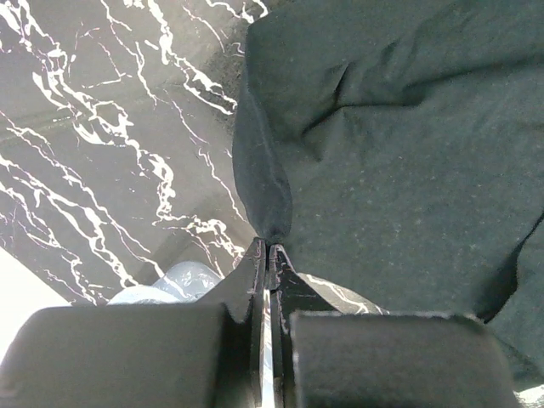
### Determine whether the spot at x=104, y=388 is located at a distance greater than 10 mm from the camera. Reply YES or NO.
YES

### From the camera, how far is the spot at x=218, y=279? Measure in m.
about 0.332 m

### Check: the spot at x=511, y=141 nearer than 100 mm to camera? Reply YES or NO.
NO

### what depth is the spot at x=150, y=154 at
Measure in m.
about 0.300 m

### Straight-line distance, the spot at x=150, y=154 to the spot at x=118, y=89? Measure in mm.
about 59 mm

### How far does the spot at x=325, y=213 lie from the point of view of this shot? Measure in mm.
about 282 mm

